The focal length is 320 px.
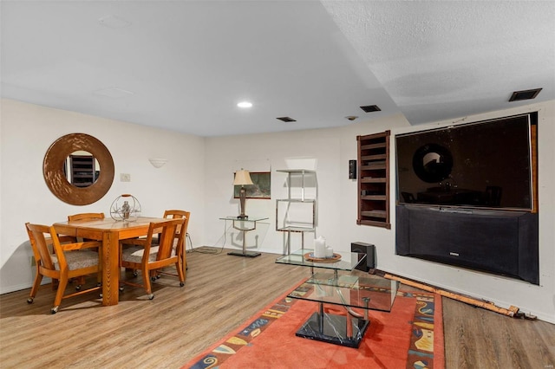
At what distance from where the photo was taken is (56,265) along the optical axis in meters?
3.32

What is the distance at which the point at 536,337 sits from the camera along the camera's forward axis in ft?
8.64

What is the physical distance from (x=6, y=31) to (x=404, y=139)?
4099 millimetres

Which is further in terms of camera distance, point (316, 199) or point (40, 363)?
point (316, 199)

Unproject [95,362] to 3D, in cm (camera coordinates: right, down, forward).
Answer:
(-128, 125, 229)

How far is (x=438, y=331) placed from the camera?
2689mm

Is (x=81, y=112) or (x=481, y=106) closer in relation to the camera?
(x=481, y=106)

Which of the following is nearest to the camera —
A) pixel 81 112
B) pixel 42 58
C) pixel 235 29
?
pixel 235 29

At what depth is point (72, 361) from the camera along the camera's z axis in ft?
7.53

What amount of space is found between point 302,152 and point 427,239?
2613 mm

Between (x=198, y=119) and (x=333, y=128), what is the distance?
2.24m

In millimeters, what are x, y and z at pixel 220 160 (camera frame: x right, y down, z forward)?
(-1155, -485, 6605)

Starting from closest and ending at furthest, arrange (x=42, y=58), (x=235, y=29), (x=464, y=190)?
(x=235, y=29)
(x=42, y=58)
(x=464, y=190)

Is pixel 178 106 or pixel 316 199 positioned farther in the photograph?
pixel 316 199

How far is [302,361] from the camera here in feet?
7.46

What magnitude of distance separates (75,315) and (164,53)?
2572 millimetres

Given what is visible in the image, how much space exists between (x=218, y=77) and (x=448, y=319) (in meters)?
3.05

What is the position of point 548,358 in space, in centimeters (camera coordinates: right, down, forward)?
(193, 124, 232)

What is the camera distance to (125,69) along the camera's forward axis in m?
2.77

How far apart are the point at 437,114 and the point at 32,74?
4.03m

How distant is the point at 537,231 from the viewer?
3.09 meters

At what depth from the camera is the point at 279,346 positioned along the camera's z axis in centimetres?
248

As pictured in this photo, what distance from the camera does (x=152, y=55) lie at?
8.07 ft
